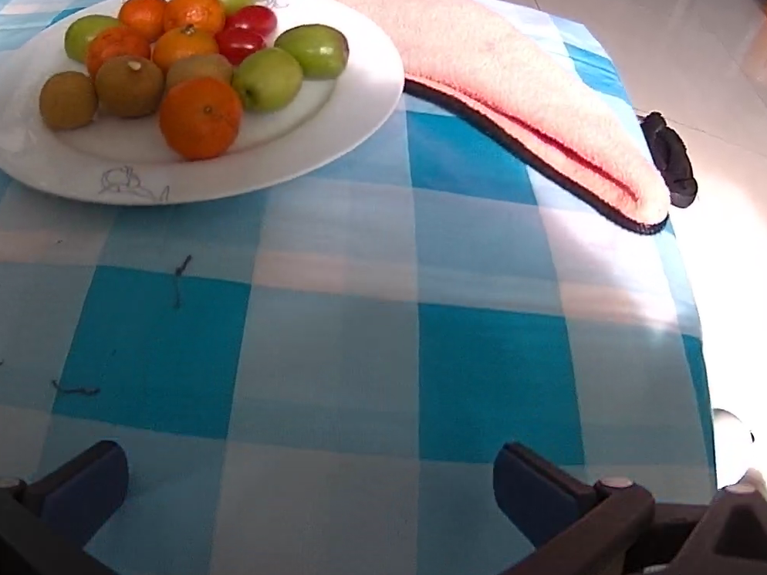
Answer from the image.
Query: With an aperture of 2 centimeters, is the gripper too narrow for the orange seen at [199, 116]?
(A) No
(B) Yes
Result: B
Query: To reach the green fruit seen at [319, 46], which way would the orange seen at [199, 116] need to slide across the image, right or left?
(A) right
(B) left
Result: A
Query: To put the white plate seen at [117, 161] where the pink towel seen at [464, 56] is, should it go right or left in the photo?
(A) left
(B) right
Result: B
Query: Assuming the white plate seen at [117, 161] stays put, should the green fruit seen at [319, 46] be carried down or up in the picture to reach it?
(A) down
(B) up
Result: A
